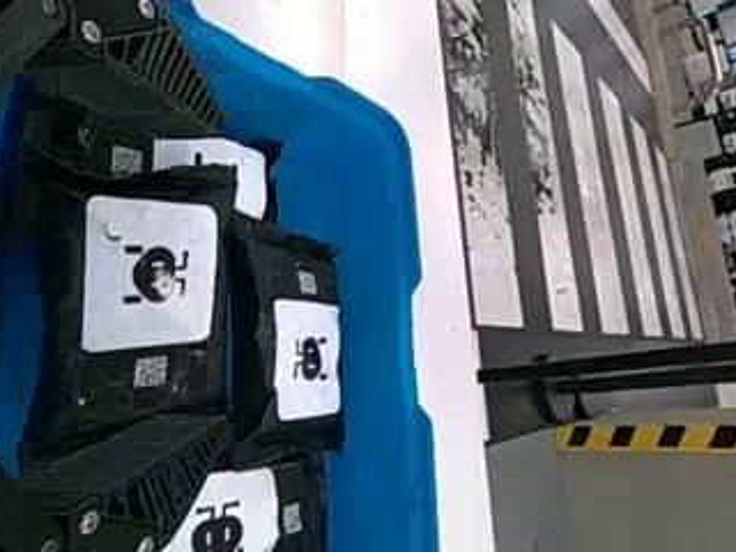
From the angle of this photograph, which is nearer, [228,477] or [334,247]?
[228,477]

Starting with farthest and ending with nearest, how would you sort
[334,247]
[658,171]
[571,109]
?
[658,171] > [571,109] > [334,247]

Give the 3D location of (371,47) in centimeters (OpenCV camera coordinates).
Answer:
(0.4, -21.8, 47.4)

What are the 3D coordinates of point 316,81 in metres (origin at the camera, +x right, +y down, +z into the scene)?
(-0.031, -0.119, 0.306)

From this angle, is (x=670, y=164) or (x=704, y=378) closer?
(x=704, y=378)

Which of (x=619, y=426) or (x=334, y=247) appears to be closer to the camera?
(x=334, y=247)

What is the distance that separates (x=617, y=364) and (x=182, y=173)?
139.1 cm

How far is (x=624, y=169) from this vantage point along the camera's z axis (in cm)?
418.9

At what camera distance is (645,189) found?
4.57 meters

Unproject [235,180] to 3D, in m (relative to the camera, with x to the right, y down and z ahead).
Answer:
(-0.070, -0.051, 0.271)

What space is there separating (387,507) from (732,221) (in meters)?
8.18

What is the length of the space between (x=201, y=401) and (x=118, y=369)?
4.5 centimetres

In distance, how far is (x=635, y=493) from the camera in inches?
76.58

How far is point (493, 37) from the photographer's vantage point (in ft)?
8.58

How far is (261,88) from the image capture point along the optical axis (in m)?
0.29

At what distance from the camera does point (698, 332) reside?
5209 mm

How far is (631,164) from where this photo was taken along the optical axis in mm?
4417

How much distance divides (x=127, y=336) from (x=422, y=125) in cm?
37.8

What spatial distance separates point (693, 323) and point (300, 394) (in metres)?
6.00

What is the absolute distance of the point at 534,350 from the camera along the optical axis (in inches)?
88.56

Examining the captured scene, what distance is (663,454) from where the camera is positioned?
1.89 metres

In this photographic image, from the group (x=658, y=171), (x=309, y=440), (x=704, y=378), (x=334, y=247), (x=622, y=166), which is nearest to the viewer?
(x=309, y=440)

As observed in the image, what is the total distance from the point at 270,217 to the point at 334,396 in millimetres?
119
